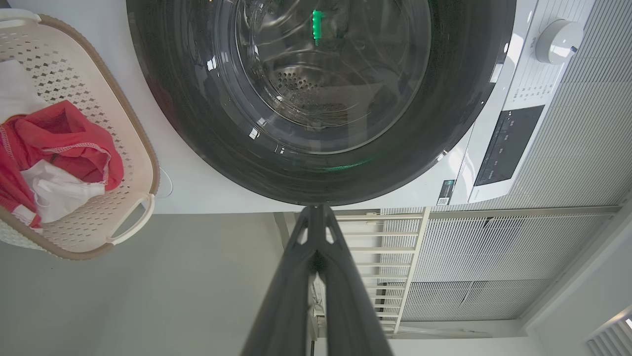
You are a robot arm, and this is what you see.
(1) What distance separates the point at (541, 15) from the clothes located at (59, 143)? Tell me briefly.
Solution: Close to 61.6 cm.
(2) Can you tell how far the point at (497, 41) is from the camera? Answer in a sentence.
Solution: The camera is 29.0 cm from the point at (497, 41).
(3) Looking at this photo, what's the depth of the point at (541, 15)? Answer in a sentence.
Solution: The camera is 30.3 cm from the point at (541, 15).
